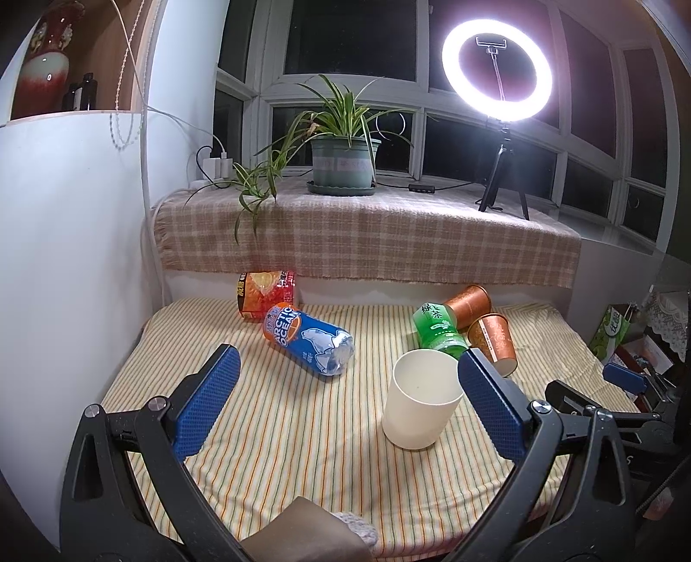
Operator: Any idea how far the plant at <343, 156> is from the orange can at <265, 294>?
Robot: 30.2 centimetres.
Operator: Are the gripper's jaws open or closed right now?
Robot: The gripper is open.
Operator: Length of the straight line joining the spot at <394, 69> and the spot at <180, 155>?
Robot: 102.8 centimetres.
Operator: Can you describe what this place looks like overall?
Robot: A striped cloth covers a surface holding a white cup, a blue Arctic Ocean bottle, a green bottle, a red package and two copper-colored cups. Behind it, a ledge draped in plaid fabric holds a potted spider plant and a lit ring light on a tripod. The windows beyond are dark, and black gripper arms with blue pads reach in from the bottom.
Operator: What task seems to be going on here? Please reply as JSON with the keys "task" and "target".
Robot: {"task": "possibly picking up or sorting items on the striped cloth", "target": "unclear, perhaps the white cup"}
